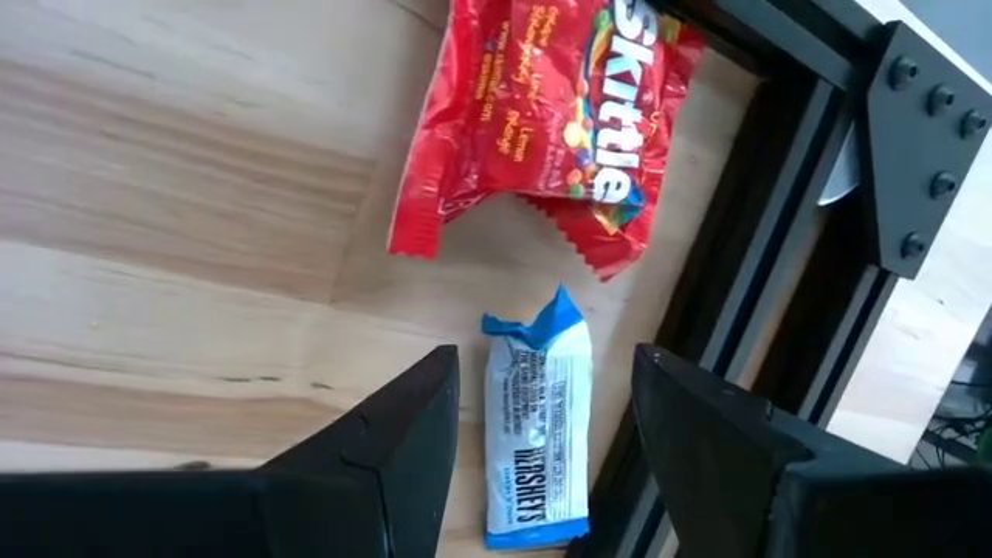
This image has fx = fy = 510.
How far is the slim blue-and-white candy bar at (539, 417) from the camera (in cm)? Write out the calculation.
Actual size ≈ 2.9 cm
Edge pixels: (484, 418), (589, 417)
Size in pixels = sqrt((589 - 484)^2 + (418 - 417)^2) = 105 px
Depth = focal length * actual size / size in pixels = 510 * 2.9 / 105 = 14.1 cm
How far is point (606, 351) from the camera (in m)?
0.158
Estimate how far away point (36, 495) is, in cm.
3.5
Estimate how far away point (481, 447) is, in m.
0.151
